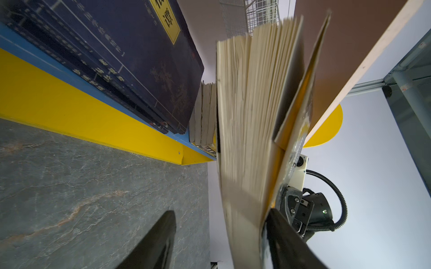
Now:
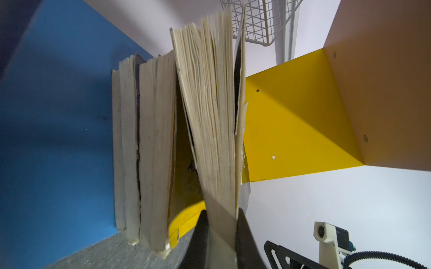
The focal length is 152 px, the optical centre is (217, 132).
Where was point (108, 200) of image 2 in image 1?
[188, 132]
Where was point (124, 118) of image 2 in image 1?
[196, 104]
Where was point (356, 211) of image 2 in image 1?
hidden
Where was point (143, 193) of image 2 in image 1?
[203, 129]
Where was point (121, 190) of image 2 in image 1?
[192, 129]
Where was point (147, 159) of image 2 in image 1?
[205, 119]
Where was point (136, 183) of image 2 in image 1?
[200, 126]
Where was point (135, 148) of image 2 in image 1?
[201, 115]
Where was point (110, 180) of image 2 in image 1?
[188, 126]
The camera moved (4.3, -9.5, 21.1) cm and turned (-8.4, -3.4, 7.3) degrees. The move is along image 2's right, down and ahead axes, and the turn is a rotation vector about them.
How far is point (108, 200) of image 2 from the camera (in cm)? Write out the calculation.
In image 1: (188, 132)
Lens distortion: small
Without the rotation = (188, 132) rotated by (8.4, 3.4, -7.3) degrees = (196, 113)
Shift in x = 196 - 108 = 88 px
Pixels from centre = 196 - 217 = -21 px
Depth = (focal length · move right - pixels from centre · move ahead) / shift = (152 · 4.3 - (-21) · 21.1) / 88 = (653.6 - (-443.1)) / 88 = 1096.7 / 88 = 12.5 cm
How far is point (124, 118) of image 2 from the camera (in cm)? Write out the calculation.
In image 1: (196, 104)
Lens distortion: small
Without the rotation = (196, 104) rotated by (8.4, 3.4, -7.3) degrees = (200, 83)
Shift in x = 200 - 124 = 76 px
Pixels from centre = 200 - 217 = -17 px
Depth = (focal length · move right - pixels from centre · move ahead) / shift = (152 · 4.3 - (-17) · 21.1) / 76 = (653.6 - (-358.7)) / 76 = 1012.3 / 76 = 13.3 cm
